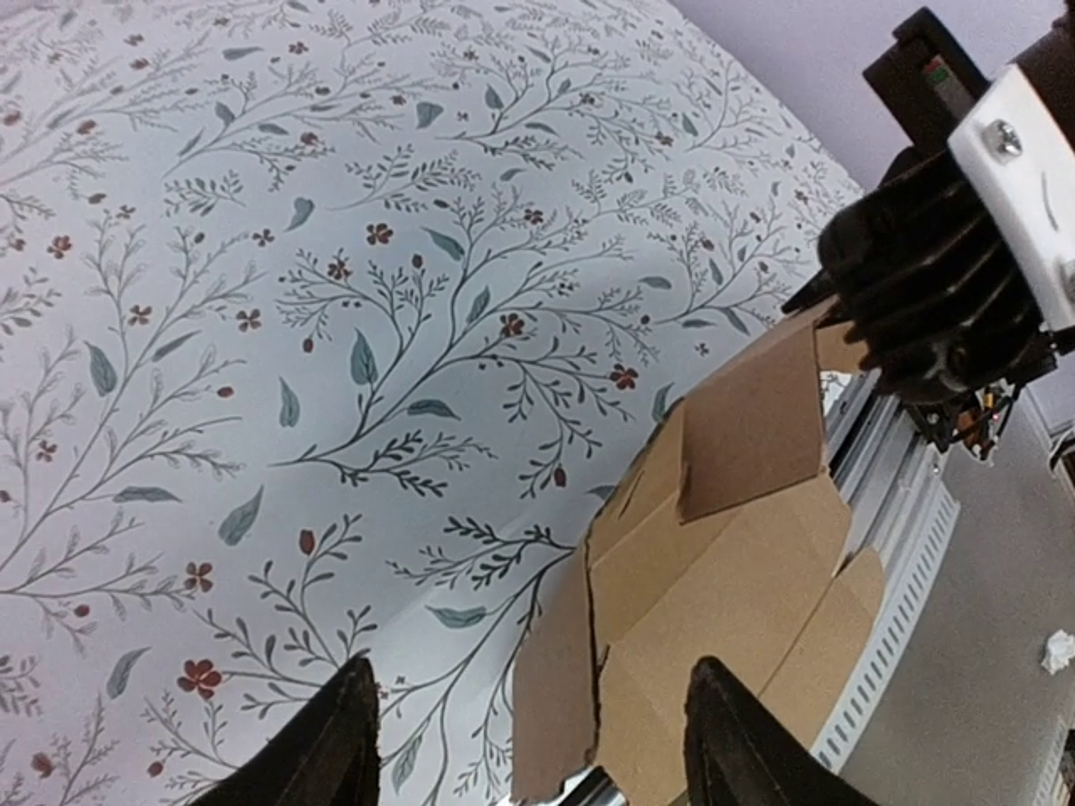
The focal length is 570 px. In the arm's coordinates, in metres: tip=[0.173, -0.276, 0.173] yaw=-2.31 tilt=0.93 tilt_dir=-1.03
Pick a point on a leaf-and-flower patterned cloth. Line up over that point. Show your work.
Leaf-and-flower patterned cloth: pixel (367, 277)
Going straight down, the gripper lands at: (398, 658)
Error right in the image ~ -0.035 m
Error up in the image ~ 0.198 m
Image right, in the arm's axes = (cos(yaw), sin(yaw)) = (cos(-2.31), sin(-2.31)) = (-0.674, -0.739)
Image up, in the arm's axes = (-sin(yaw), cos(yaw)) = (0.739, -0.674)
Move = error right * image right + error up * image up = -0.035 * (-0.674, -0.739) + 0.198 * (0.739, -0.674) = (0.170, -0.108) m
Target = tip + move = (0.173, -0.276) + (0.170, -0.108) = (0.343, -0.384) m
Distance to move = sqrt(0.170**2 + (-0.108)**2) = 0.201 m
Lined up already (within 0.02 m)? 0.201 >= 0.02, so no
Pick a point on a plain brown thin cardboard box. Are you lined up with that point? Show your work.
Plain brown thin cardboard box: pixel (711, 554)
Going straight down, the gripper lands at: (398, 658)
Error right in the image ~ 0.165 m
Error up in the image ~ 0.055 m
Image right, in the arm's axes = (cos(yaw), sin(yaw)) = (cos(-2.31), sin(-2.31)) = (-0.674, -0.739)
Image up, in the arm's axes = (-sin(yaw), cos(yaw)) = (0.739, -0.674)
Move = error right * image right + error up * image up = 0.165 * (-0.674, -0.739) + 0.055 * (0.739, -0.674) = (-0.071, -0.159) m
Target = tip + move = (0.173, -0.276) + (-0.071, -0.159) = (0.102, -0.435) m
Distance to move = sqrt((-0.071)**2 + (-0.159)**2) = 0.174 m
Lined up (within 0.02 m)? 0.174 >= 0.02, so no
